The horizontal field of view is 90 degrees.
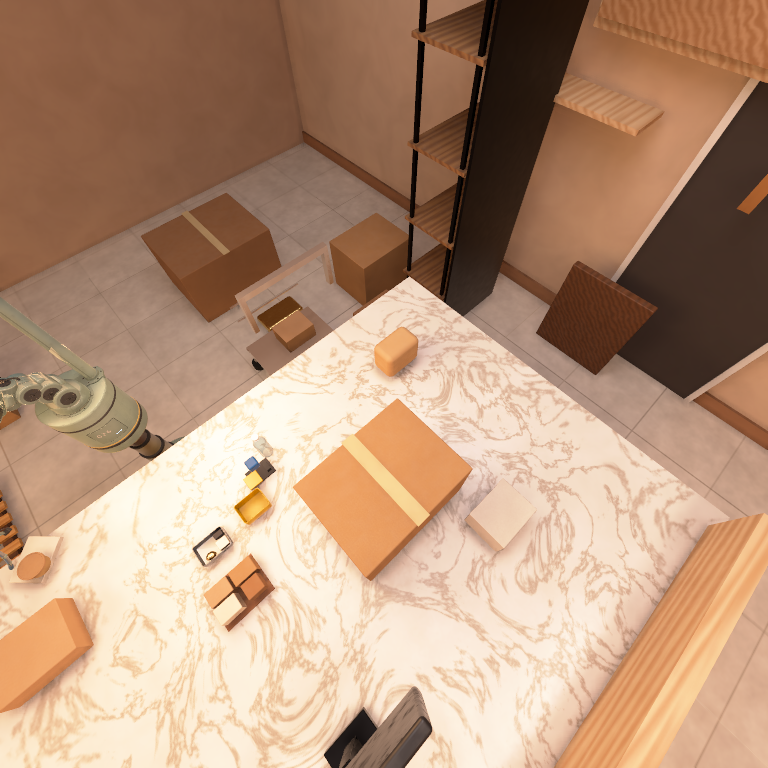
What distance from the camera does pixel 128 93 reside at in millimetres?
3402

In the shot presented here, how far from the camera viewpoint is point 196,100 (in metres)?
3.788

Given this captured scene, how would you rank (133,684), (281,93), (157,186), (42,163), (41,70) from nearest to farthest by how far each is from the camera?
(133,684) → (41,70) → (42,163) → (157,186) → (281,93)

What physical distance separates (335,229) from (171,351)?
204.8 centimetres

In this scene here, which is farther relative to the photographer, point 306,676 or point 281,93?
point 281,93

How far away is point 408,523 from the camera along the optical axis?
53.48 inches

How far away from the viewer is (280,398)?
1.996 m

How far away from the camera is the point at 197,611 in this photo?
5.021ft

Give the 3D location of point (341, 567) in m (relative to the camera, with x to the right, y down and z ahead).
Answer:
(-0.179, 0.773, 1.600)

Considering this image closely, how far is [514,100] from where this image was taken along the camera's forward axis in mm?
1920

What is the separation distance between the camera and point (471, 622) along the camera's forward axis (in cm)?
149.7

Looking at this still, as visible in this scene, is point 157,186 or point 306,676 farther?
point 157,186

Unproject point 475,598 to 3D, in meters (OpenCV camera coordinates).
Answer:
(0.370, 0.868, 1.537)

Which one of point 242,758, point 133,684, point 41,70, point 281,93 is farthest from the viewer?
point 281,93

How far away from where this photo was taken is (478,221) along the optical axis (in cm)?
248.3

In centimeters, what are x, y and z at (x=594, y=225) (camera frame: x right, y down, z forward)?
(153.0, -115.2, 276.1)

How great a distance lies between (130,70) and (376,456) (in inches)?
163.37

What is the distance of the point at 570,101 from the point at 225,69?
136.98 inches

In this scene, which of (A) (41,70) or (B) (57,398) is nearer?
(B) (57,398)

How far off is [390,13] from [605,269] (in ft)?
8.466

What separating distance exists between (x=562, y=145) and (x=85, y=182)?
4.178m

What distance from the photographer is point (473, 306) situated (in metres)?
3.465

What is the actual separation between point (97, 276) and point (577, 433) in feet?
14.579
